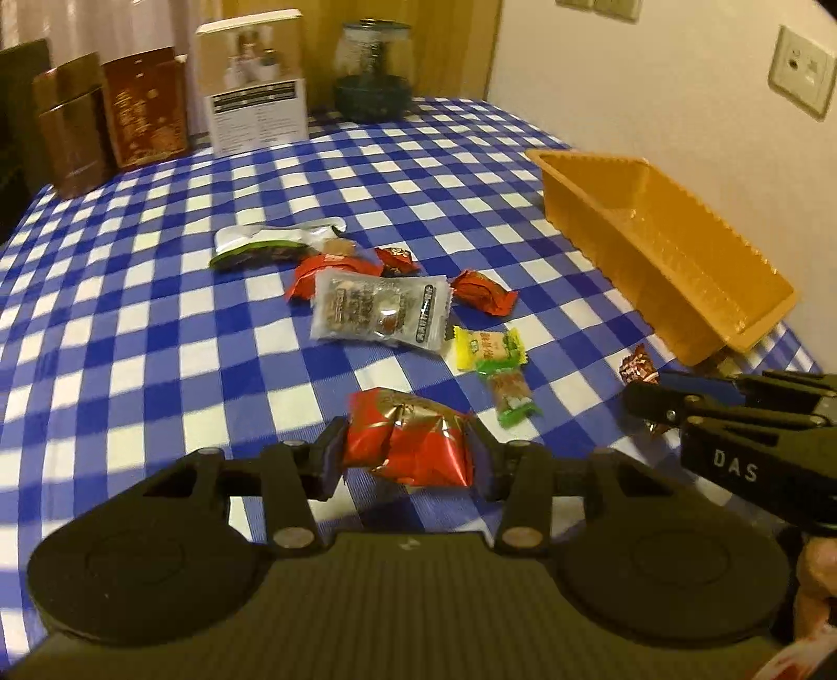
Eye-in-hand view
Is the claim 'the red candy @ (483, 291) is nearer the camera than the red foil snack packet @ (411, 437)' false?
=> yes
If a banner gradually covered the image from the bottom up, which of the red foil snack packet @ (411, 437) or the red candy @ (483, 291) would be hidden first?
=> the red foil snack packet
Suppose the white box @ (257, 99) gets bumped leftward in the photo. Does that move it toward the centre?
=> no
